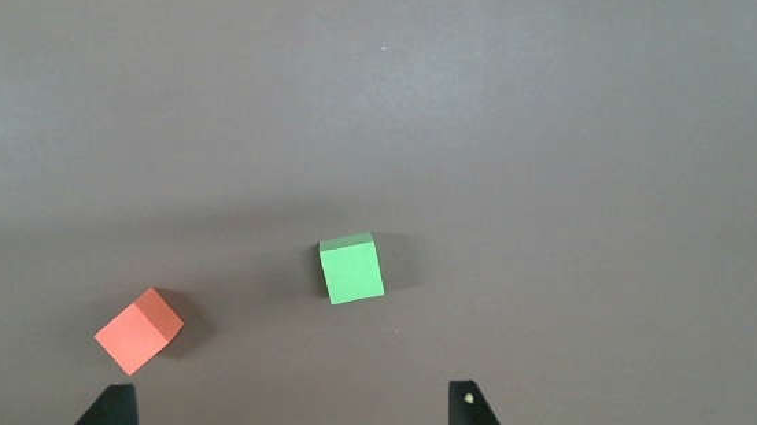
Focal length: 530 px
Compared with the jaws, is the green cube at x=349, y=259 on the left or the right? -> right
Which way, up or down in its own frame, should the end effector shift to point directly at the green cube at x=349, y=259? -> down
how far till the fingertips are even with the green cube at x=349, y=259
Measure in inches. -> approx. 15.6 in
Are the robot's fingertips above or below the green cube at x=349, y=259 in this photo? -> below
